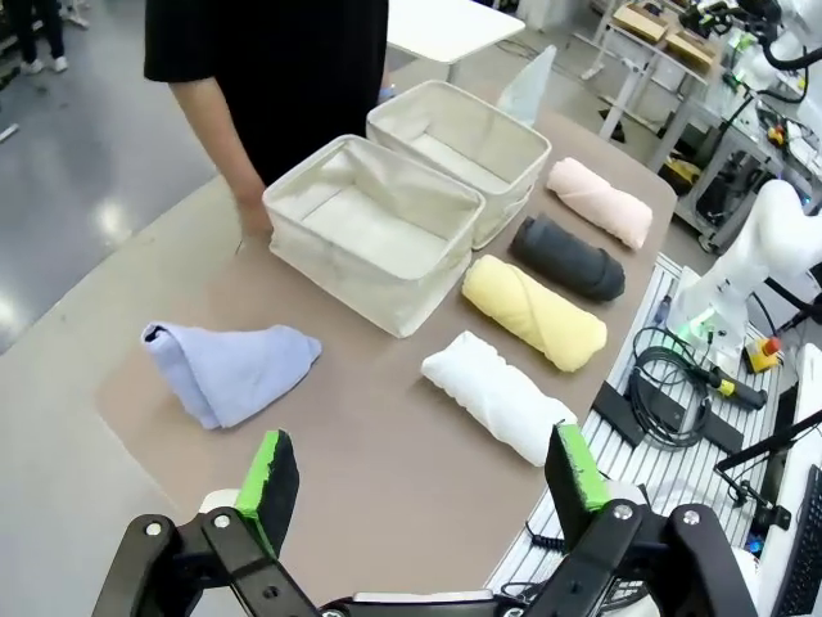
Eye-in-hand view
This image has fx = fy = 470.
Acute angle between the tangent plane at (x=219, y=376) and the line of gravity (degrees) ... 23 degrees
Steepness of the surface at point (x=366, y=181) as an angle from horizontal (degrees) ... 85 degrees
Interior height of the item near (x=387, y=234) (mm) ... 125mm
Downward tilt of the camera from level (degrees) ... 57 degrees
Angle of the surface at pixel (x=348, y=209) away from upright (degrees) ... 88 degrees
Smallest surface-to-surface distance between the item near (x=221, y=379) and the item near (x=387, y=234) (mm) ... 78mm
